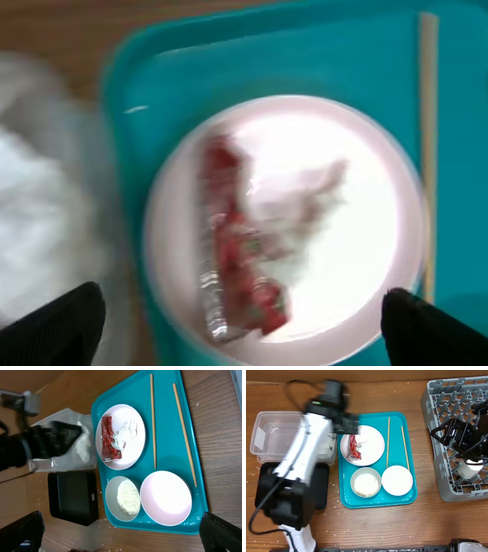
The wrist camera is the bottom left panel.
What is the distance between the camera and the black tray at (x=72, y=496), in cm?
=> Estimated at 65.0 cm.
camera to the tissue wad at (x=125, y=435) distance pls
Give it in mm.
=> Estimated at 472 mm.
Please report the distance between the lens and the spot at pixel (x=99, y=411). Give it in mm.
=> The camera is 545 mm from the spot at pixel (x=99, y=411).
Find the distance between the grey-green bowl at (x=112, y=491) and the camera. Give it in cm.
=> It's 48.8 cm away.
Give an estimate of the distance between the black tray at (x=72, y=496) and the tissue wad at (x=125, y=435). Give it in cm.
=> It's about 34.3 cm.
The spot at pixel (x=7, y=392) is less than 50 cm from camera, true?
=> No
